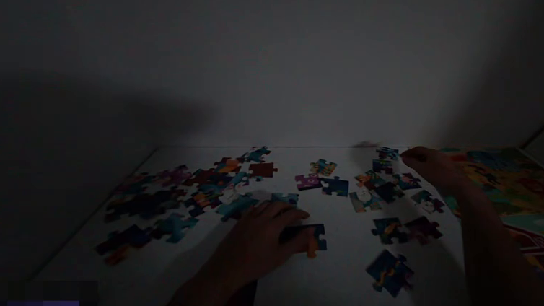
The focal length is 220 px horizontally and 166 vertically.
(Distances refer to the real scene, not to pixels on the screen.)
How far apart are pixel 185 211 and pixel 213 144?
0.190m

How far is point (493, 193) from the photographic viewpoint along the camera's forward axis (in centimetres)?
36.8

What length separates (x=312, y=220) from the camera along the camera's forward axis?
0.382m

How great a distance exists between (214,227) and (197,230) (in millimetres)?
23

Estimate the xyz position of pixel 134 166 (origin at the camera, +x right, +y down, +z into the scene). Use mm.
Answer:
(-247, 25, 539)

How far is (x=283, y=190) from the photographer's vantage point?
1.451ft

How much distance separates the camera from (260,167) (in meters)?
0.498

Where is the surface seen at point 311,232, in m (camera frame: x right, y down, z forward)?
(0.062, 0.149, 0.353)

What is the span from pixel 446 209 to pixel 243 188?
36.9 centimetres

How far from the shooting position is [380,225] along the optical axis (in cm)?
36.2

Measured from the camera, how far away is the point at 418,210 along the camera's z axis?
370 mm

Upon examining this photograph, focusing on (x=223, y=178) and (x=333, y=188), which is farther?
(x=223, y=178)

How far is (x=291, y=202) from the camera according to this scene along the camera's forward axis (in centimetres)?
42.2

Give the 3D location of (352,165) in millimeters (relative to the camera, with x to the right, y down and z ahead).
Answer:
(172, 38, 474)

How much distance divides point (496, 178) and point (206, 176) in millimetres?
607

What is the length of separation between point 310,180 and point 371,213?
0.135 metres

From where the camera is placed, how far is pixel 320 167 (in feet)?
1.567

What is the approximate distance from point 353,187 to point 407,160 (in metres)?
0.124

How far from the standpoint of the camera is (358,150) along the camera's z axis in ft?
1.690
